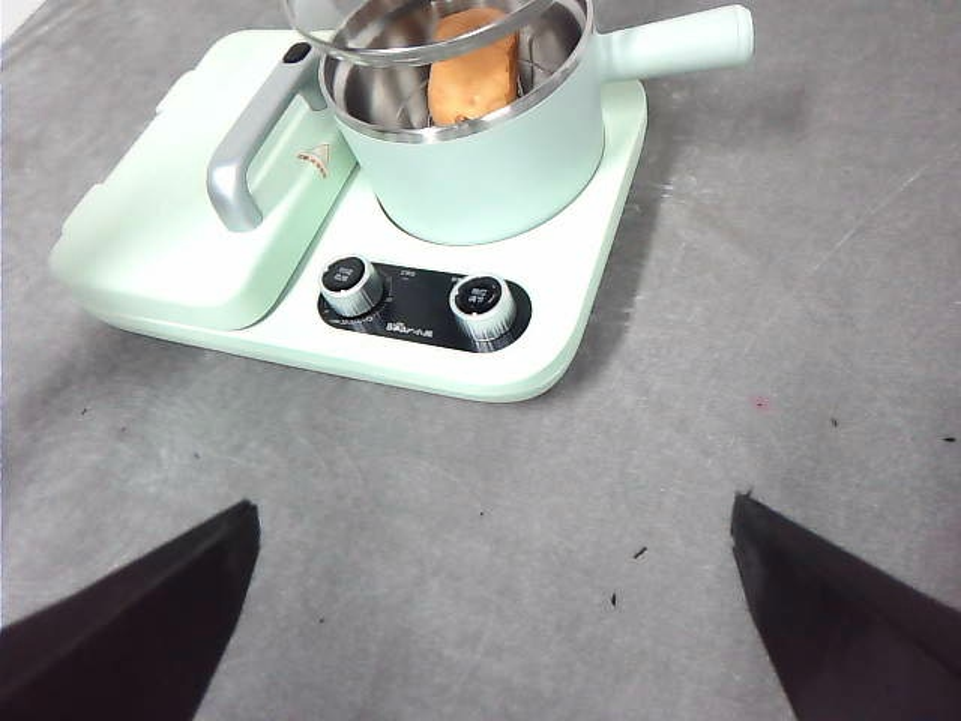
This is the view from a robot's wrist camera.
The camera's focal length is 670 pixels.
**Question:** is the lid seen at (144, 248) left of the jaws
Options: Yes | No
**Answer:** Yes

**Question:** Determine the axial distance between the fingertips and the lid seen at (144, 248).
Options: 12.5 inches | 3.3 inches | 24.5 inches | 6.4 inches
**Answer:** 12.5 inches

